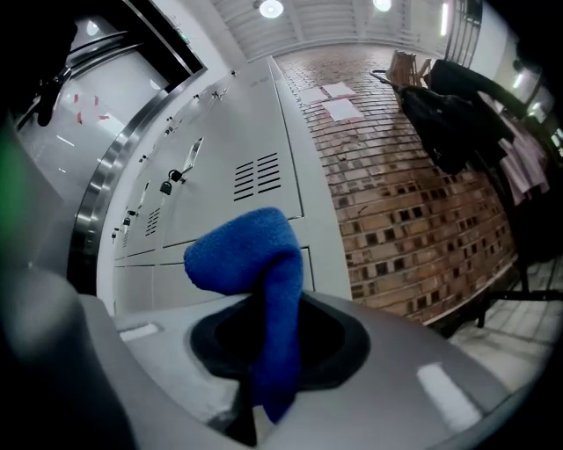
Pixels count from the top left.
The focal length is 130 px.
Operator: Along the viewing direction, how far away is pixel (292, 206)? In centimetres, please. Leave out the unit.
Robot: 13.9
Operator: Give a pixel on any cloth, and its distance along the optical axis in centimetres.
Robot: (255, 255), 8.7 centimeters
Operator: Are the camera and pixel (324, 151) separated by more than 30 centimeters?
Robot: Yes.
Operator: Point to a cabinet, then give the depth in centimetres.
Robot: (255, 176), 16.9 centimeters
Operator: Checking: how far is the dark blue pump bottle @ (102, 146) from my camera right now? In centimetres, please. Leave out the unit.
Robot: Not in view.
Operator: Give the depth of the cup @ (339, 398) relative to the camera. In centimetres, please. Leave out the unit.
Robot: No cup in this image.
